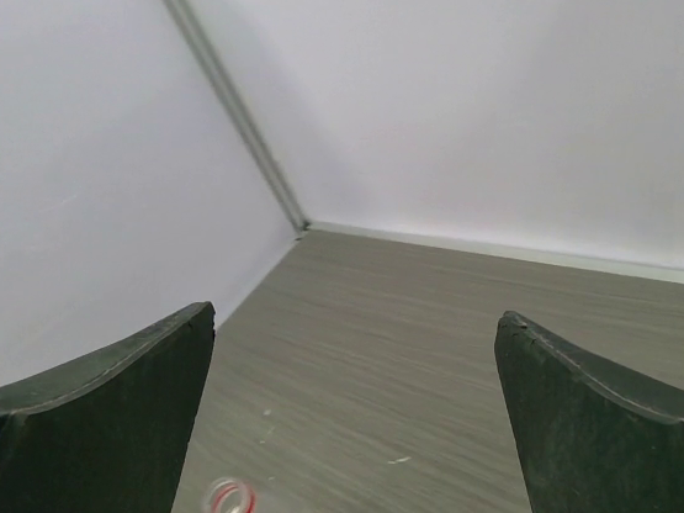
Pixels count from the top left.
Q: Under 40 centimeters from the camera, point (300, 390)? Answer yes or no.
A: no
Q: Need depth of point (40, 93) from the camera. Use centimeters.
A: about 66 centimeters
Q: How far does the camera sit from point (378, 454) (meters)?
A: about 0.54 meters
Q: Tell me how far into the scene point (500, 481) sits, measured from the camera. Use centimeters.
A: about 46 centimeters
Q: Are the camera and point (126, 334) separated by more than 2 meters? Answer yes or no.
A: no
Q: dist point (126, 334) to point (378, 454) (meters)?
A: about 0.48 meters
